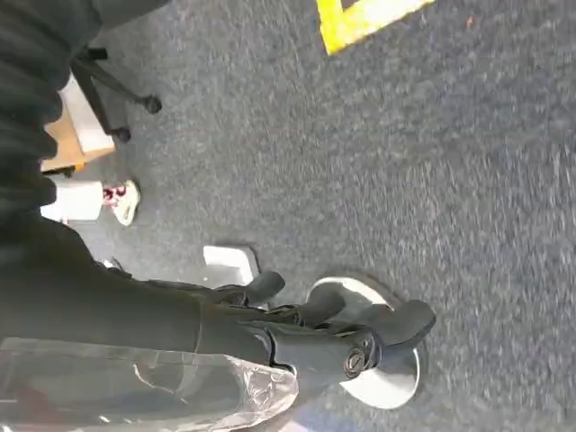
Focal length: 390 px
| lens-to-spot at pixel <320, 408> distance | 120 centimetres |
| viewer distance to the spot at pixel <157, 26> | 125 centimetres |
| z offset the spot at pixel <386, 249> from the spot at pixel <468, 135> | 20 centimetres |
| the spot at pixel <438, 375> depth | 82 centimetres |
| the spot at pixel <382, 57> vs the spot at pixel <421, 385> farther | the spot at pixel <421, 385> |
